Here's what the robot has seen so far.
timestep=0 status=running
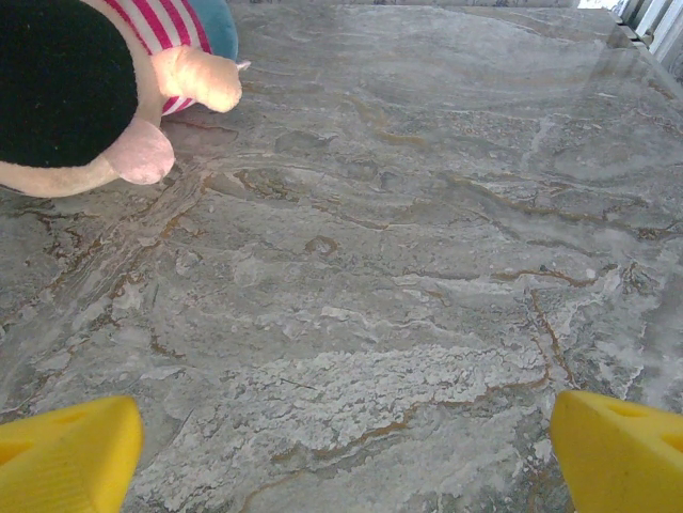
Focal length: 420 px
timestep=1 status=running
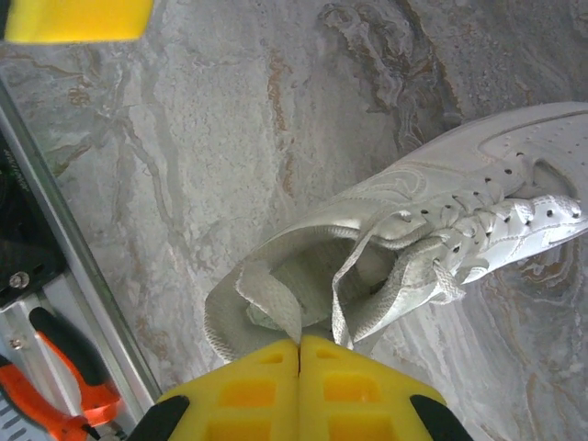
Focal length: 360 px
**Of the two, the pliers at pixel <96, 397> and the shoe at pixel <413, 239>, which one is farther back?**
the pliers

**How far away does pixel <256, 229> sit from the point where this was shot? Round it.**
0.28 metres

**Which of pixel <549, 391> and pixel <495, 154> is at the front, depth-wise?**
pixel <495, 154>

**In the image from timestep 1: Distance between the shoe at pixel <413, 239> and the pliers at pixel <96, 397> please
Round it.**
0.26 metres

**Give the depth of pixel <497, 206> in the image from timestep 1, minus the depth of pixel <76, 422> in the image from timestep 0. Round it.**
0.10 metres

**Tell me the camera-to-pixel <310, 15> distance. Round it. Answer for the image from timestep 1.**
0.30 metres

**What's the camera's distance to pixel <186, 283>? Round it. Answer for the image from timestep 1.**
0.28 metres

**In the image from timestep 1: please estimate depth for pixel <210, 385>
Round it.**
0.07 metres

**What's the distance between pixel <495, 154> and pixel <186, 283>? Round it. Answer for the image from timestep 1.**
0.23 metres

